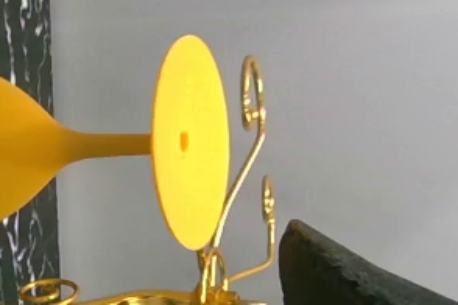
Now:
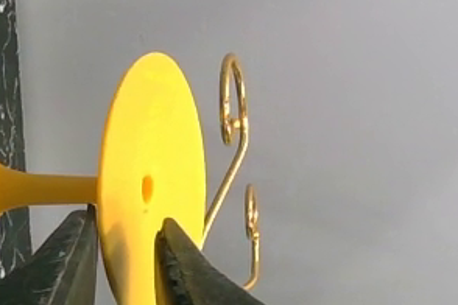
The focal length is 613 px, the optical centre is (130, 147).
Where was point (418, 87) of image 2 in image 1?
[428, 109]
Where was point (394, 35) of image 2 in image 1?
[405, 59]
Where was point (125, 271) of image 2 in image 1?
moved
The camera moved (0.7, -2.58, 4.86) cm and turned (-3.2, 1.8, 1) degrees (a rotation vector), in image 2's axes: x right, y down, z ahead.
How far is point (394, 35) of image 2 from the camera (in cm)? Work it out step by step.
Same point in image 1: (405, 59)
Lens distortion: small
Without the rotation = (405, 59) rotated by (3.2, -1.8, -1) degrees = (383, 21)
Parallax in y = 21 - 35 = -14 px
Pixels from centre = 21 - 147 = -126 px
Depth = (focal length * move down - pixels from centre * move ahead) / parallax = (613 * (-2.58) - (-126) * 4.86) / (-14) = (-1581.54 - (-612.36)) / (-14) = -969.18 / (-14) = 69.2 cm
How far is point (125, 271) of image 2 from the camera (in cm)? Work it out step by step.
Same point in image 1: it moved, so can't triangulate
Depth by eye: about 14.3 cm
